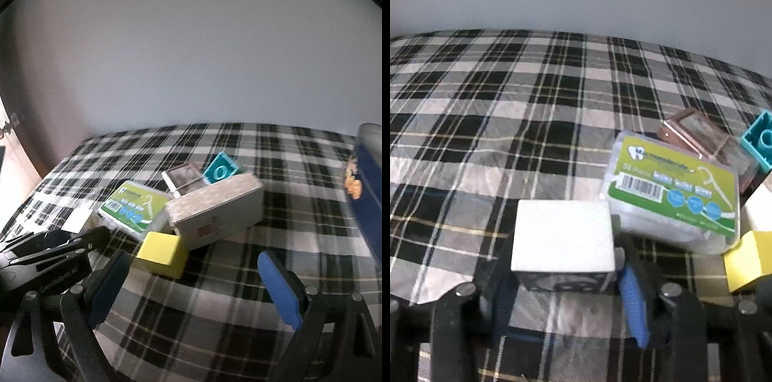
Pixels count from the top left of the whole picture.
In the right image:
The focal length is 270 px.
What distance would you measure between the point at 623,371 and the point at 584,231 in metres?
0.066

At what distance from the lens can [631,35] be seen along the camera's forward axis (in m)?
0.296

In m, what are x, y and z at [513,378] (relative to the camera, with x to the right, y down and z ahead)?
(-0.027, 0.079, 0.087)

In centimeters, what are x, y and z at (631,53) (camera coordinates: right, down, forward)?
(6.0, -15.8, 27.0)

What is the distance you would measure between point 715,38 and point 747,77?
0.232 feet

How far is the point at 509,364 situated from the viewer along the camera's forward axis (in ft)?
0.297

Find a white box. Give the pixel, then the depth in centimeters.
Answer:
(562,241), 9.9 centimeters

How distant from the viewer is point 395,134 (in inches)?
6.26

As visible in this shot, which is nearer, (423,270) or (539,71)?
(423,270)

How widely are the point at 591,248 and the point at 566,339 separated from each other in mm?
44

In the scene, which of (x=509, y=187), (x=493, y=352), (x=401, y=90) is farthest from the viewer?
(x=401, y=90)

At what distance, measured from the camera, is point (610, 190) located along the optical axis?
11.9 cm

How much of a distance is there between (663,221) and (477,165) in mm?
111

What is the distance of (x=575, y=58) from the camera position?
24.5 cm

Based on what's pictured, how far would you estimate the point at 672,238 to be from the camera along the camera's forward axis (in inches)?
4.86

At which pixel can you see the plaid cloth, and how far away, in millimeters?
[404, 146], 153 millimeters

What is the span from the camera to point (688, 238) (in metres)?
0.118

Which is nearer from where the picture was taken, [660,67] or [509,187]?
[509,187]

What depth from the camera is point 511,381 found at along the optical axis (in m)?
0.086
